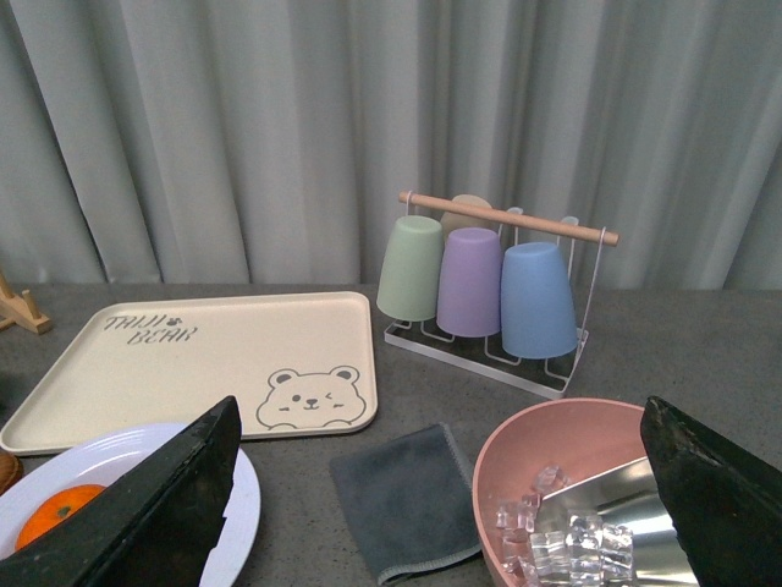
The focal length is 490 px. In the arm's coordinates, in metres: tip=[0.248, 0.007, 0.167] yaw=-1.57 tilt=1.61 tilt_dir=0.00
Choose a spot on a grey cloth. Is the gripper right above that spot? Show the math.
Grey cloth: at (406, 488)
Where the gripper would land: below the image
Gap right in the image ≈ -0.004 m
Gap up in the image ≈ 0.224 m
Image right, in the arm's axes = (cos(yaw), sin(yaw)) = (cos(-1.57), sin(-1.57)) = (0.001, -1.000)
Image up, in the arm's axes = (-sin(yaw), cos(yaw)) = (1.000, 0.001)
Move = gap right × image right + gap up × image up = -0.004 × (0.001, -1.000) + 0.224 × (1.000, 0.001) = (0.224, 0.004) m
Goal = tip + move = (0.248, 0.007) + (0.224, 0.004) = (0.472, 0.011) m
Distance to move = √(0.224² + 0.004²) = 0.224 m
Lined up (within 0.02 m)? 0.224 ≥ 0.02, so no
